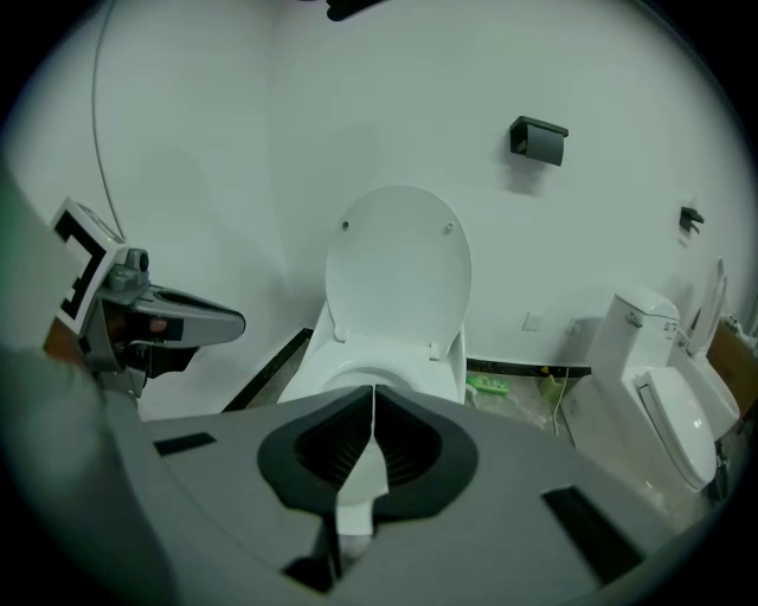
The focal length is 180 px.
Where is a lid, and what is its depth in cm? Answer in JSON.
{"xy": [398, 259], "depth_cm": 42.4}
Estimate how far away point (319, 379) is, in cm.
38.4
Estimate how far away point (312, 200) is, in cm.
73.2
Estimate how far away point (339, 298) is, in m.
0.49
